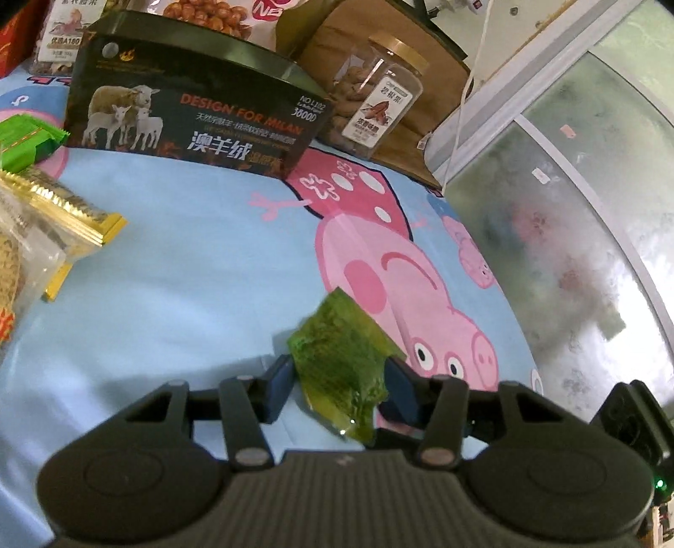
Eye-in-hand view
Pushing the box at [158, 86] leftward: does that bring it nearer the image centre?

no

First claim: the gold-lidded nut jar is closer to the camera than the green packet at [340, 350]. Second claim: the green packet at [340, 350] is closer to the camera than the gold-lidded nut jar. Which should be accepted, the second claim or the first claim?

the second claim

